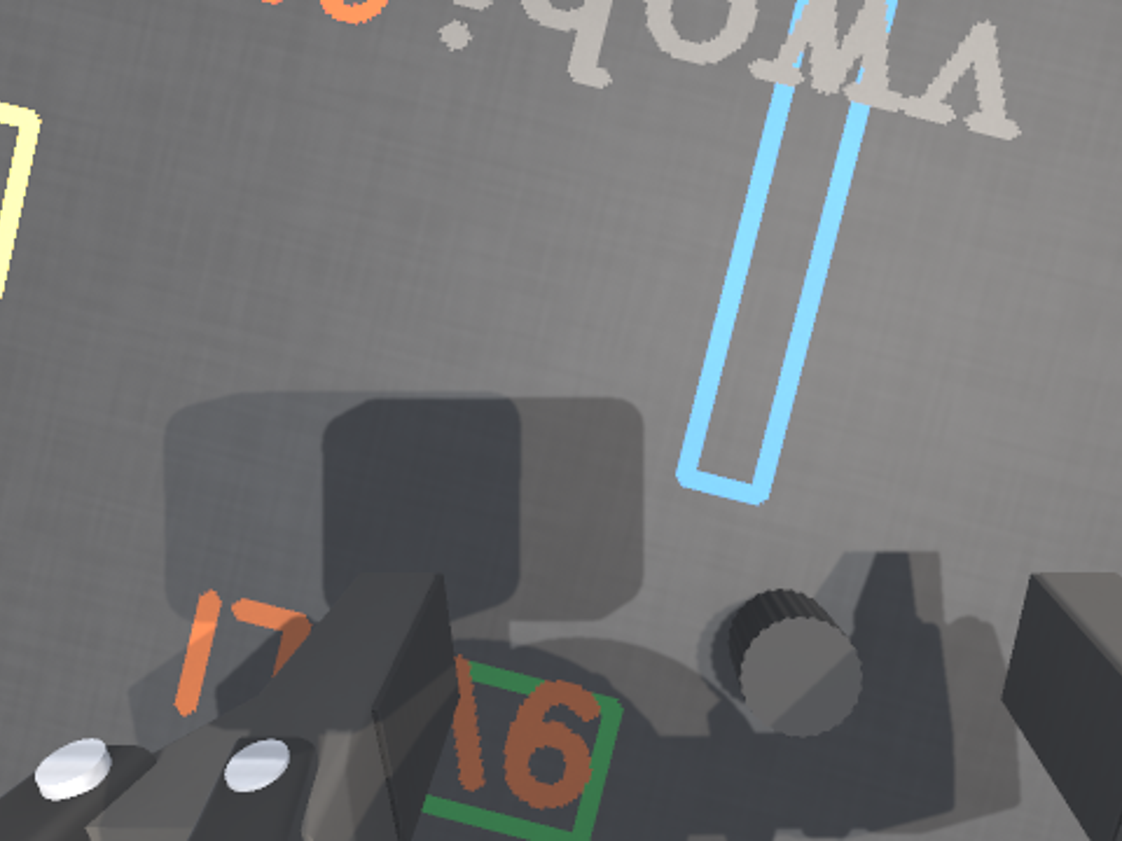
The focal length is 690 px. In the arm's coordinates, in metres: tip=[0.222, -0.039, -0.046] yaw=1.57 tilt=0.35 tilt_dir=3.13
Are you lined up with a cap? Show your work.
Cap: pixel (793, 664)
Going straight down, the gripper lands at: (708, 574)
Gap right in the picture ≈ 0.011 m
Gap up in the picture ≈ -0.010 m
Picture right, in the arm's axes = (cos(yaw), sin(yaw)) = (cos(1.57), sin(1.57)) = (0.001, 1.000)
Picture up, in the arm's axes = (-sin(yaw), cos(yaw)) = (-1.000, 0.001)
Move = gap right · picture right + gap up · picture up = 0.011 · (0.001, 1.000) + (-0.010) · (-1.000, 0.001) = (0.010, 0.011) m
Goal = tip + move = (0.222, -0.039) + (0.010, 0.011) = (0.232, -0.028) m
Length of the move = √(0.010² + 0.011²) = 0.015 m
Lined up (within 0.02 m)? 0.015 < 0.02, so yes
